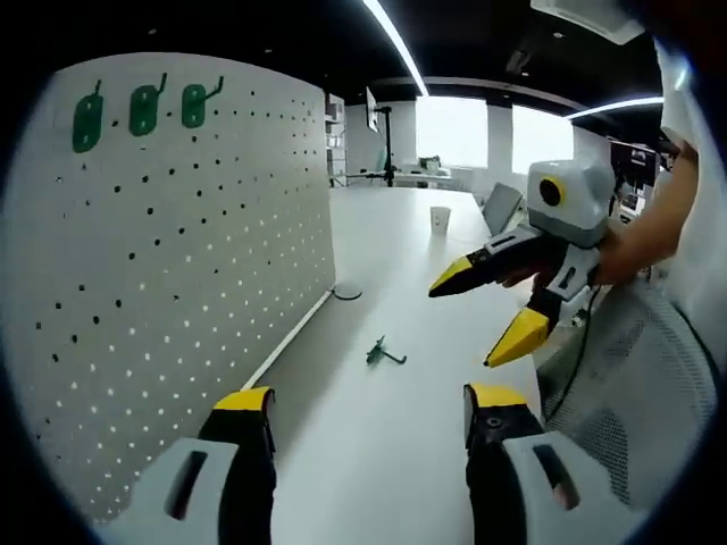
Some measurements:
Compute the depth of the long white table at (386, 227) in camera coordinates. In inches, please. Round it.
32
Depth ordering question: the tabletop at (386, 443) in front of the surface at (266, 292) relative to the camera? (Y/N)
Y
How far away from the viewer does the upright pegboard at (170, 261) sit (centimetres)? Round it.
15
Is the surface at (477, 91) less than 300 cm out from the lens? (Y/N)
N
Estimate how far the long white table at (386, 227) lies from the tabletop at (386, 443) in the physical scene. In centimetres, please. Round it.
71
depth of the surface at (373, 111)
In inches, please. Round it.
66
